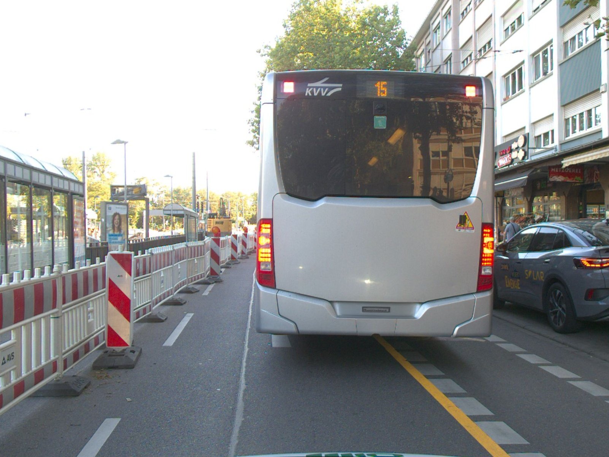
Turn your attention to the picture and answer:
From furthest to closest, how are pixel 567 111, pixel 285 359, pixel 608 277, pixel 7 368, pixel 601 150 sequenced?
pixel 567 111 → pixel 601 150 → pixel 608 277 → pixel 285 359 → pixel 7 368

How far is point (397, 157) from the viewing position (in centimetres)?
627

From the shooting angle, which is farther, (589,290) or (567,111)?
(567,111)

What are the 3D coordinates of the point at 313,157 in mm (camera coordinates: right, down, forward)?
(97, -694, 6285)

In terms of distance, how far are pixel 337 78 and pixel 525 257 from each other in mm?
5485

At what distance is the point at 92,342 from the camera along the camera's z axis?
6.75m

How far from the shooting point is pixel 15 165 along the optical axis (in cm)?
1159

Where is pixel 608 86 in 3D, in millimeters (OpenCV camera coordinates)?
(9572, -4259, 19065)

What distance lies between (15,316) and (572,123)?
70.8 feet

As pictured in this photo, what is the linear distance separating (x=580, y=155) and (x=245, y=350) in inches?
517

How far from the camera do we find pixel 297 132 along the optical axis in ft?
20.9

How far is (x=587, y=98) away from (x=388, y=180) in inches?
691

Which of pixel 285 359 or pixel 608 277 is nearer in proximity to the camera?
pixel 285 359

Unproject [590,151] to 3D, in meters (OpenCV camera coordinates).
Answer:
(7.84, -2.02, 16.62)

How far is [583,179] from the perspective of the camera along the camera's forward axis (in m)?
20.3

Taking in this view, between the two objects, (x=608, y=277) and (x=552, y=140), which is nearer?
(x=608, y=277)

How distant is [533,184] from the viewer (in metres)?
25.8

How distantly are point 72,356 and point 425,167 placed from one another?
14.0 ft

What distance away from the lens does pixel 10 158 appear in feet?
39.2

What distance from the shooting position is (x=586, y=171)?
21.1 meters

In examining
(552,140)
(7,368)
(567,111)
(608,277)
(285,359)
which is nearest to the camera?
(7,368)

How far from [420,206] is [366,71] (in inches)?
56.6

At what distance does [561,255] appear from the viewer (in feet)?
29.5
